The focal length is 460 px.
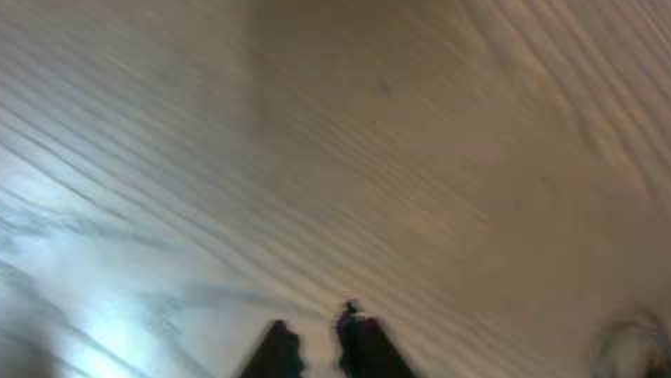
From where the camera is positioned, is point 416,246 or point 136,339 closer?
point 136,339

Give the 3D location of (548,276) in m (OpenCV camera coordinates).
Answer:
(0.149, 0.061, 0.323)

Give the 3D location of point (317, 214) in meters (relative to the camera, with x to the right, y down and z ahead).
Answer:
(-0.010, 0.014, 0.258)

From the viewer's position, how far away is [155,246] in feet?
0.769

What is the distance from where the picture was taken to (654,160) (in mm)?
328

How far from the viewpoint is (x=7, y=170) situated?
205 millimetres

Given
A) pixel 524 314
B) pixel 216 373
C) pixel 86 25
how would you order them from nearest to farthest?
pixel 86 25
pixel 216 373
pixel 524 314

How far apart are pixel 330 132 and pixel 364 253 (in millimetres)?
76

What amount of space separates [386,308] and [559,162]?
14.8cm

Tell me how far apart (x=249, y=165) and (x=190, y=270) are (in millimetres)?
65

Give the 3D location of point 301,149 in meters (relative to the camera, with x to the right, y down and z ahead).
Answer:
(-0.019, -0.021, 0.245)

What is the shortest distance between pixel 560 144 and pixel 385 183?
0.125 m

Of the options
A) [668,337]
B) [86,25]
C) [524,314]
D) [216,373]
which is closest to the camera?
[86,25]

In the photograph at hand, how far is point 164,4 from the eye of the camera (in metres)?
0.208

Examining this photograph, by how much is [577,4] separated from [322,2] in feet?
0.530

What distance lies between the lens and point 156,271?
0.779ft

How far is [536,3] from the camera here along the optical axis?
0.879 feet

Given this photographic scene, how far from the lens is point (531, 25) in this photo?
27.1 cm

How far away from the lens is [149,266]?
236 mm

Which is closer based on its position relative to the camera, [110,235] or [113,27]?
[113,27]

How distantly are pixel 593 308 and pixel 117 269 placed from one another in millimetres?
329

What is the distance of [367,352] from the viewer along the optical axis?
7.9 cm
